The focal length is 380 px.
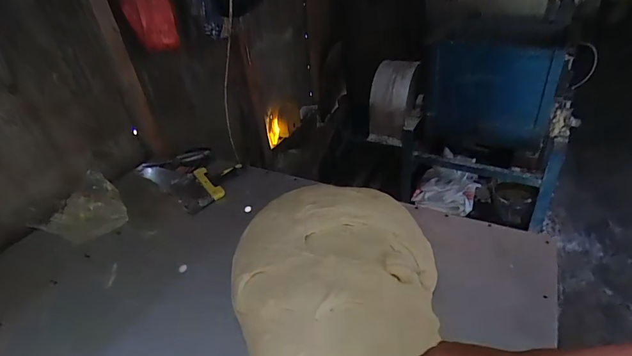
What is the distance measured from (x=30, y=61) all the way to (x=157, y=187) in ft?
1.639

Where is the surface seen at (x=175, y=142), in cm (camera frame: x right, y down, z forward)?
(-59.9, -15.1, 161.1)

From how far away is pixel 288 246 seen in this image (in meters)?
0.708

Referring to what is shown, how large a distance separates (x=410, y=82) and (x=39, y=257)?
5.315ft

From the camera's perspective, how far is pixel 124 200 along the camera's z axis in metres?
1.152

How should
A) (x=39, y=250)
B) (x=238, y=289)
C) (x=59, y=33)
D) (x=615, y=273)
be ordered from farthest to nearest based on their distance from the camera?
(x=615, y=273)
(x=59, y=33)
(x=39, y=250)
(x=238, y=289)

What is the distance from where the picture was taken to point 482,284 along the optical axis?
0.750 metres

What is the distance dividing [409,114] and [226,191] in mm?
1166

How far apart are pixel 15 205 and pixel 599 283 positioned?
2266mm

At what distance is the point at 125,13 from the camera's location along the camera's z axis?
1276mm

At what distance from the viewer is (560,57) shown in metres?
1.574

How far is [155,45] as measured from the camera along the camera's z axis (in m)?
1.320

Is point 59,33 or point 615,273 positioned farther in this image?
point 615,273

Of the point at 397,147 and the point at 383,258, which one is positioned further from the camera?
the point at 397,147

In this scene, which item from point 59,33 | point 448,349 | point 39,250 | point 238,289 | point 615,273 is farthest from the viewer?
point 615,273

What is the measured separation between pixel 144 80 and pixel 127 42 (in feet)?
0.490

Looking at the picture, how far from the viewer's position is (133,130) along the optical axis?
145.0 cm

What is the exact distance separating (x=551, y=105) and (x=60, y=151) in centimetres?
194.8

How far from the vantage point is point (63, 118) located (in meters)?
1.203

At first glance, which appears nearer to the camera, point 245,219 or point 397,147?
point 245,219

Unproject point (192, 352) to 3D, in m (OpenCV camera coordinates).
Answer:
(-0.236, 0.332, 0.720)

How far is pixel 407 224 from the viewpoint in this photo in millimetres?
794

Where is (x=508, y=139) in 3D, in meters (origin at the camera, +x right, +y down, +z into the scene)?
(0.865, -0.174, 1.701)
